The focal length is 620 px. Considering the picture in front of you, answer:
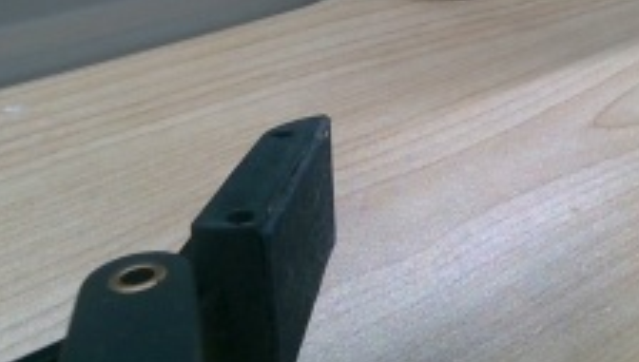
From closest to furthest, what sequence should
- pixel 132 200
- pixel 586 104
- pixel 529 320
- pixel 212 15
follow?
1. pixel 529 320
2. pixel 132 200
3. pixel 586 104
4. pixel 212 15

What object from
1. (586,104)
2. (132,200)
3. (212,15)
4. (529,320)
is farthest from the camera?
(212,15)

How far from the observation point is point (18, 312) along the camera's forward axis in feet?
0.45

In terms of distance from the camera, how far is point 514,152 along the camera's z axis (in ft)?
0.53

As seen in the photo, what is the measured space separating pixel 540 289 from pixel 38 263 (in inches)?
4.27

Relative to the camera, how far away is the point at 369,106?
0.17 meters

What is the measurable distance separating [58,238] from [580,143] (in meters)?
0.13

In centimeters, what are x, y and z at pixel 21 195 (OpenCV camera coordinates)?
(-6.6, 0.3, 15.5)

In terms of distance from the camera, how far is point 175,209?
6.00 inches

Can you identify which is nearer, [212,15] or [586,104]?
[586,104]

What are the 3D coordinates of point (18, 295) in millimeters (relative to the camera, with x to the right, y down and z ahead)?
(-59, 22, 139)

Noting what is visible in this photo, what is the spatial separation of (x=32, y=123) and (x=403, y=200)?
0.10 m

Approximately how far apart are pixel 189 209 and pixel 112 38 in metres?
0.07

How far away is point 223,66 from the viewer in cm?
18.3

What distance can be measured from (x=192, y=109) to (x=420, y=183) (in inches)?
2.54

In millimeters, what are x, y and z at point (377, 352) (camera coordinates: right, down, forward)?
(13, 35, 129)

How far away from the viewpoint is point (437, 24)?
198 millimetres

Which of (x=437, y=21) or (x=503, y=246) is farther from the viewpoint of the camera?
(x=437, y=21)

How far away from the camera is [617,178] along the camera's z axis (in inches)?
6.17

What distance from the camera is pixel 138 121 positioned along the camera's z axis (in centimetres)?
16.9

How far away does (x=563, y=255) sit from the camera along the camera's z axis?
0.14m

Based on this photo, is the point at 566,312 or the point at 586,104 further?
the point at 586,104

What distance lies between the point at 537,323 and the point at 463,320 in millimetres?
16
